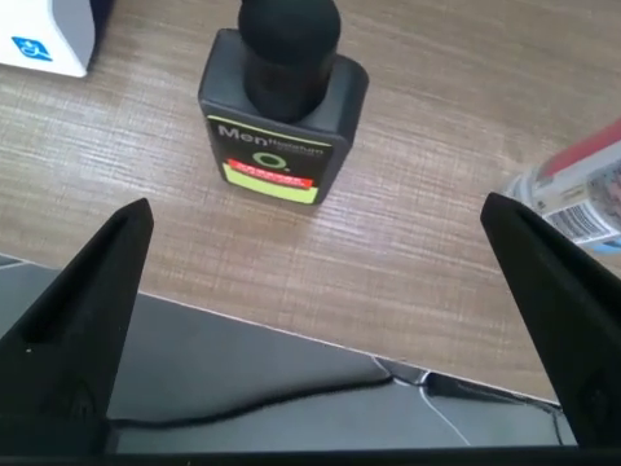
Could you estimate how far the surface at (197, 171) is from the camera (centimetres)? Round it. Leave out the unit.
25
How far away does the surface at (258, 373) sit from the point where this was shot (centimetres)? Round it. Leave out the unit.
88
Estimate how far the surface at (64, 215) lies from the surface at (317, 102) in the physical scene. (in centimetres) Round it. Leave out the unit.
17
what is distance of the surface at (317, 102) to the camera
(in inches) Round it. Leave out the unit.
6
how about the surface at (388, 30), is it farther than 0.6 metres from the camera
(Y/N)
N
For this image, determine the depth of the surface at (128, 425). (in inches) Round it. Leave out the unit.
33
